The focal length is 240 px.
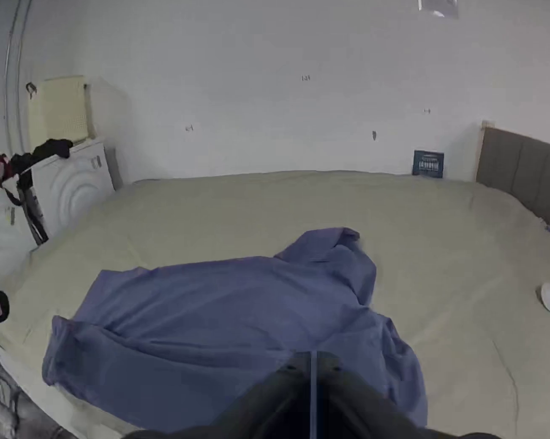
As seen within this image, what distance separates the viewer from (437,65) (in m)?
0.878

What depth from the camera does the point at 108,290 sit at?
436 millimetres

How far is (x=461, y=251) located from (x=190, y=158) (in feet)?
4.519

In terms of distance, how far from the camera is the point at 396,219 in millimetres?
616

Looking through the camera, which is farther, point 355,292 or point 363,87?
point 363,87

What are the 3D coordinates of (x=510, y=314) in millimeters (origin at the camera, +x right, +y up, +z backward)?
(416, -159, -258)

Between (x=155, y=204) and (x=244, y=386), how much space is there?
0.866 meters

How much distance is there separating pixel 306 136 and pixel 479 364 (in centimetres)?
117.6

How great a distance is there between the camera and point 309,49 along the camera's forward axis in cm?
100.0

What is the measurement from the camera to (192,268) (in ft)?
1.563

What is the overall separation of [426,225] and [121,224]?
0.994 m

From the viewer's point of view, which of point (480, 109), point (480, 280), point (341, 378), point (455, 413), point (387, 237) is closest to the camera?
point (341, 378)

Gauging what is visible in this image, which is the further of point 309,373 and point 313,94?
point 313,94

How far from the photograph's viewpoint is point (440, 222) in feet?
1.878

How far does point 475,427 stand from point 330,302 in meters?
0.282

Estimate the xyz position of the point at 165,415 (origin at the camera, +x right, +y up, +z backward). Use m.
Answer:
(-0.135, -0.208, -0.190)

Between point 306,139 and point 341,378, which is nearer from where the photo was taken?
point 341,378

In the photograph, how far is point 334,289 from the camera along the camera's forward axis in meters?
0.375

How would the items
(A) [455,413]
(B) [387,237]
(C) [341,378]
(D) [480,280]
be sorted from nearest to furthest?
(C) [341,378]
(A) [455,413]
(D) [480,280]
(B) [387,237]

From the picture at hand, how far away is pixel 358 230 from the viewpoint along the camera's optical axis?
58.3 cm

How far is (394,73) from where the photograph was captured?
960 millimetres

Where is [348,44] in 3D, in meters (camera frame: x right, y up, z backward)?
(0.313, 0.878, -0.951)

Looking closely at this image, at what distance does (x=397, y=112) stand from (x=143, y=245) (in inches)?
48.31
